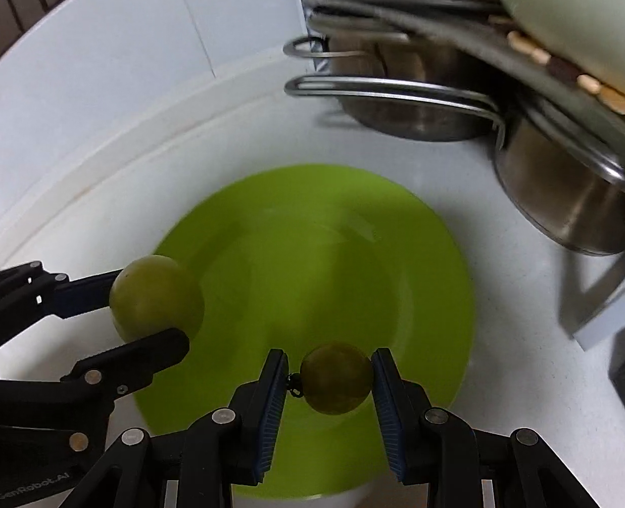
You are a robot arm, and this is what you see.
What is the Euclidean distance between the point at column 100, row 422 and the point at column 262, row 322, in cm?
Roughly 11.9 cm.

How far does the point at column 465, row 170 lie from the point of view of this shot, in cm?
Roughly 23.3 cm.

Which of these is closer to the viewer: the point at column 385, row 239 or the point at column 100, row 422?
The point at column 100, row 422.

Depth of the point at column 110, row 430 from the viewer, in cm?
Roughly 16.4 cm.

